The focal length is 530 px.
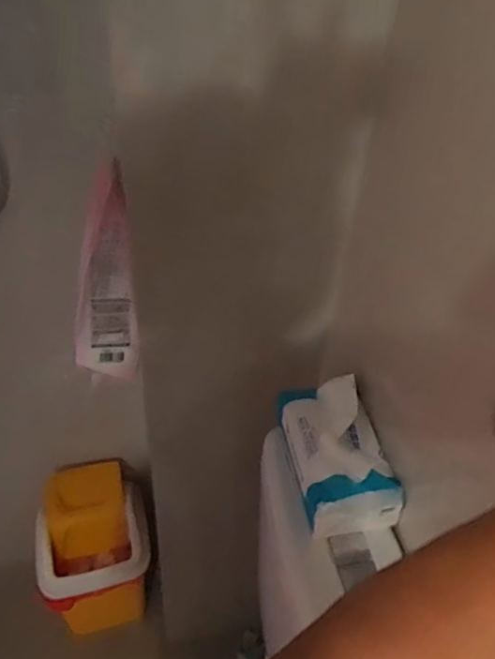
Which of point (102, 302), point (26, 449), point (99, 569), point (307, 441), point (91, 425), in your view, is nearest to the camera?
point (307, 441)

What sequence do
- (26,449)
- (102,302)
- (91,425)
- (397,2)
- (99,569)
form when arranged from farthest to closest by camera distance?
(91,425), (26,449), (99,569), (102,302), (397,2)

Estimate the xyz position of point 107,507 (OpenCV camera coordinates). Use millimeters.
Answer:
(-293, 372, 1115)

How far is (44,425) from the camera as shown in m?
1.579

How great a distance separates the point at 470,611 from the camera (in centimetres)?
22.6

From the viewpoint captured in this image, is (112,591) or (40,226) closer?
(40,226)

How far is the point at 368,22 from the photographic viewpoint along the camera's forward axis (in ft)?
1.519

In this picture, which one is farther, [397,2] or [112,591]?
[112,591]

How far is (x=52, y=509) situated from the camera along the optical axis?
107.8 centimetres

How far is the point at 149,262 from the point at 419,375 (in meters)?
0.343

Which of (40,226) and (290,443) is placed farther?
(40,226)

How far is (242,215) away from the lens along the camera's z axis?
2.417 feet

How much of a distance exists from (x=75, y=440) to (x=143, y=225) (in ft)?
4.232

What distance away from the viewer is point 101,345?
2.279 ft

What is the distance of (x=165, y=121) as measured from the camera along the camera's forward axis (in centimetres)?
57.5

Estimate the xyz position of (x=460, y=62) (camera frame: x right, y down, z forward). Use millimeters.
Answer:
(200, -251, 485)

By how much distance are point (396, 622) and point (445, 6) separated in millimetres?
486

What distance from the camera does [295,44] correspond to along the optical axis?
48.6 centimetres

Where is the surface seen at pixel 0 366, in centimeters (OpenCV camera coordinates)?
(-59.5, 8.7, 128.0)

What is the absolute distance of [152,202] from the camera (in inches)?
24.05

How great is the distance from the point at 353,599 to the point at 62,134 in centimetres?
83.3

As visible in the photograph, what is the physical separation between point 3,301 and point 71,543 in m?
0.510

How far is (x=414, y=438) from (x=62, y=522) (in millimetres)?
802
